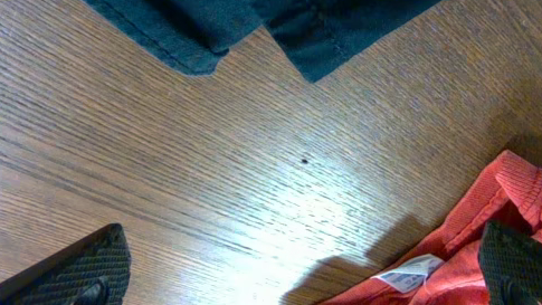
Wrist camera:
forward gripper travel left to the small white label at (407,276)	7.2 cm
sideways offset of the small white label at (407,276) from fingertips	5.7 cm to the right
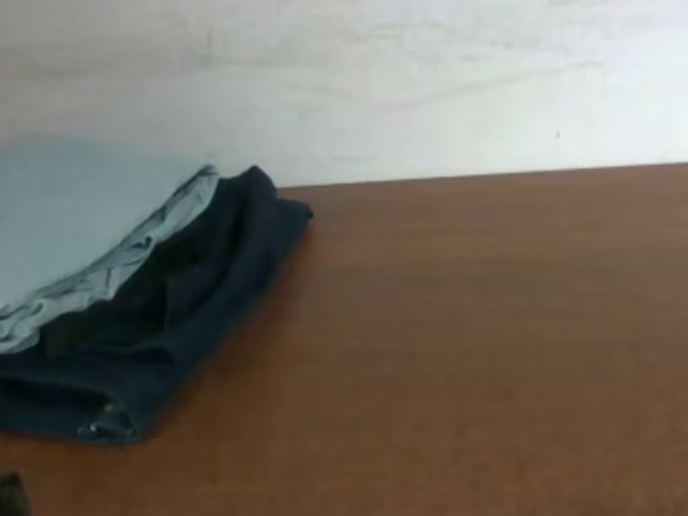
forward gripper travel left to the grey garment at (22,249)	30.2 cm
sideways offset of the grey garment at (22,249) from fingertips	20.9 cm to the left
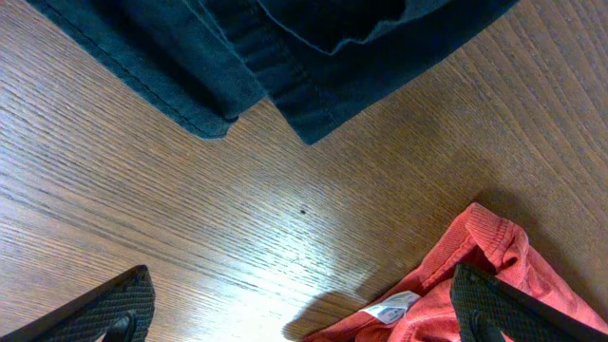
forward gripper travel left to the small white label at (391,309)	7.1 cm
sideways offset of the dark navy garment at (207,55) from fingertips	2.8 cm to the left
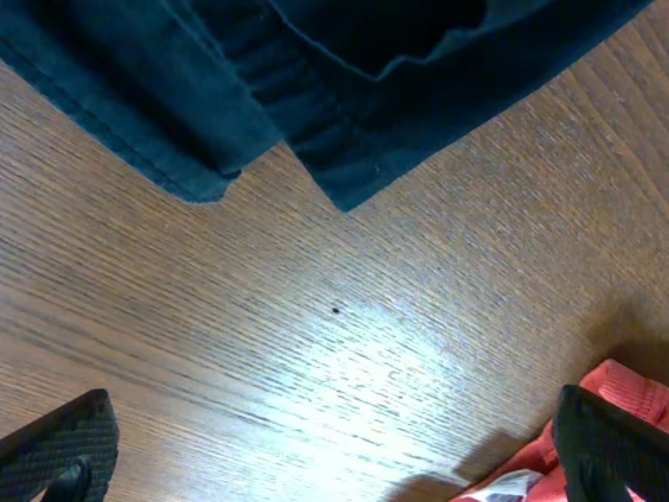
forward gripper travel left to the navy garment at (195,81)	2.5 cm
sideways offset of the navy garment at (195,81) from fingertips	2.8 cm to the left
